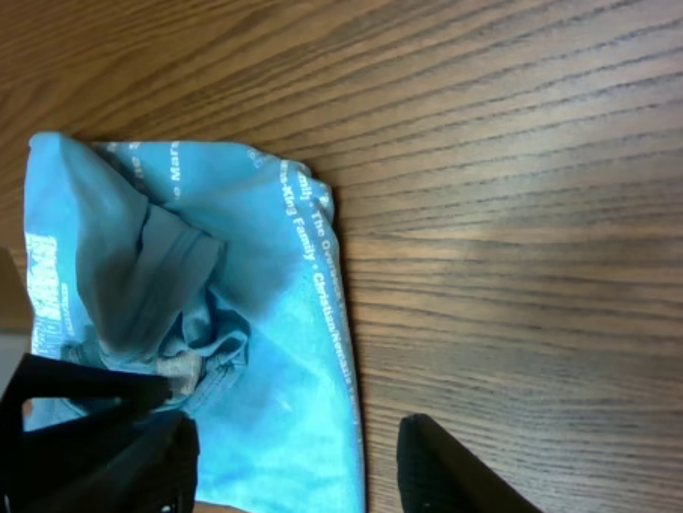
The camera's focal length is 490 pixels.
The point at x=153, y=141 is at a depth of 29.3 cm.
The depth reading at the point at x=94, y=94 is 30.8 cm.
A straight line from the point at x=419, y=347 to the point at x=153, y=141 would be 19.9 cm long.
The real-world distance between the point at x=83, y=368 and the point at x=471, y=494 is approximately 16.6 cm.
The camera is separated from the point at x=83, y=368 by 18.1 cm.
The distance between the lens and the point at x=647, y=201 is 19.6 cm.
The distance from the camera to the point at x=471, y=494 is 6.3 cm.
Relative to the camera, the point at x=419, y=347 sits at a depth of 24.4 cm.
